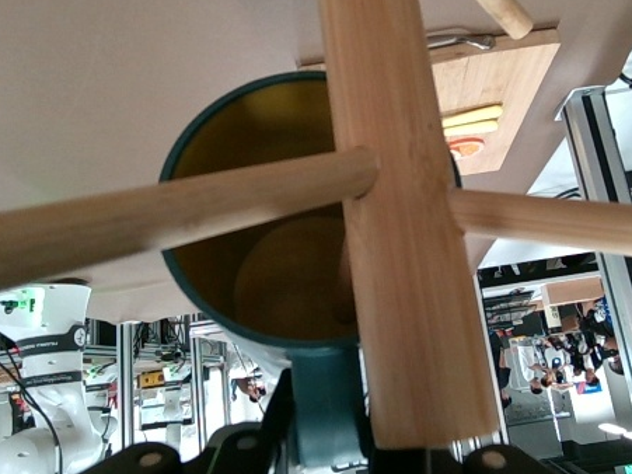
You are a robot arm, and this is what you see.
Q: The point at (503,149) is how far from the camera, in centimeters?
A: 70.2 centimeters
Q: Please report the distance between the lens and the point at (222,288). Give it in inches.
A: 6.9 inches
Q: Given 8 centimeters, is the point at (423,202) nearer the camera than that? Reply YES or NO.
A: NO
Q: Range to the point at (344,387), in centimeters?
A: 13.2 centimeters
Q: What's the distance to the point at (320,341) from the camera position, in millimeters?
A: 126 millimeters
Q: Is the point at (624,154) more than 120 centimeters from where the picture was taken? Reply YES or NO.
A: NO
